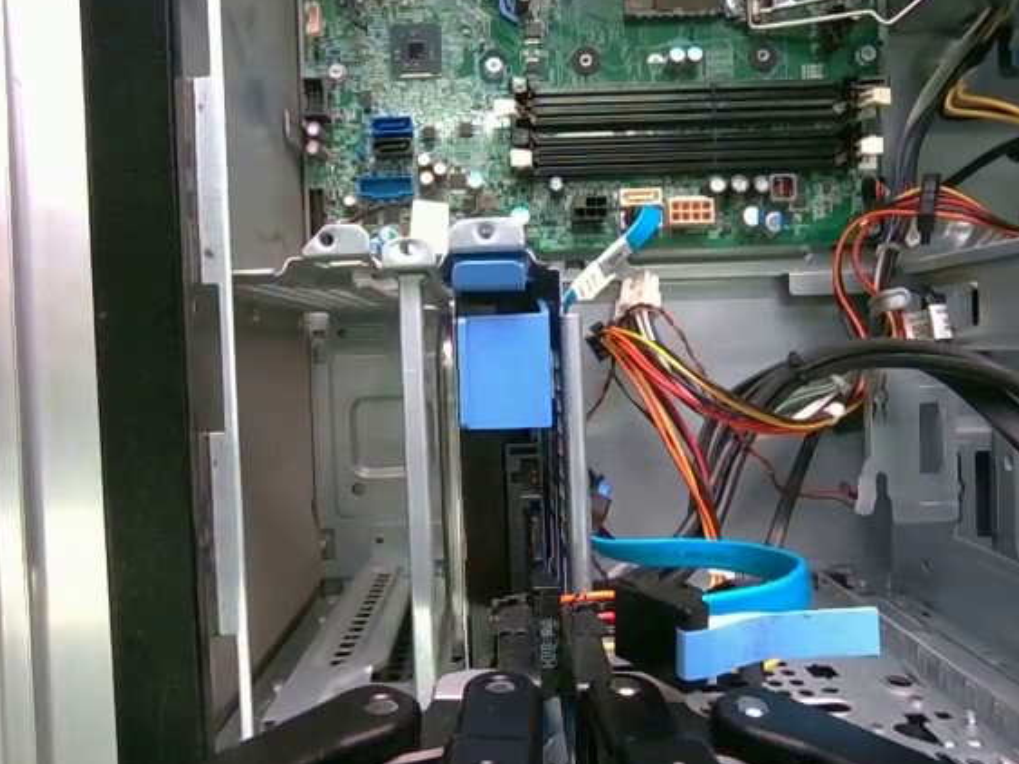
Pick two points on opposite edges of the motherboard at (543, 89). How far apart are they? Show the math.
Physical span ≈ 23.5 cm
Edges: (304, 89), (875, 89)
Span in pixels = 875 - 304 = 571 px
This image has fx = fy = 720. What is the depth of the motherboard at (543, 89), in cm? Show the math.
Depth = focal length * physical span / span in pixels = 720 * 23.5 / 571 = 29.6 cm
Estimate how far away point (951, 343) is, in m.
0.265
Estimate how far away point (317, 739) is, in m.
0.097
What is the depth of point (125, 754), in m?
0.150
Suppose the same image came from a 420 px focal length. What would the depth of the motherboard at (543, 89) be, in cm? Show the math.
Depth = focal length * physical span / span in pixels = 420 * 23.5 / 571 = 17.3 cm
